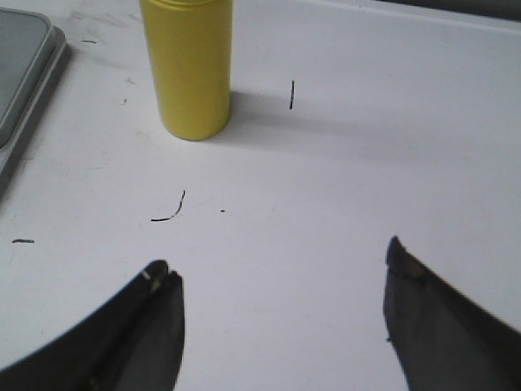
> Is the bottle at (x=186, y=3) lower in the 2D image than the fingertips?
No.
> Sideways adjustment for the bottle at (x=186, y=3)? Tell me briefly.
Something like 5.7 centimetres to the left.
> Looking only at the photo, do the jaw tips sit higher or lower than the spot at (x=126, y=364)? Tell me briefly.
In the photo, the jaw tips appear higher than the spot at (x=126, y=364).
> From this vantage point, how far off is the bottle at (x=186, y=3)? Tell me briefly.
Roughly 26.5 centimetres from the viewpoint.
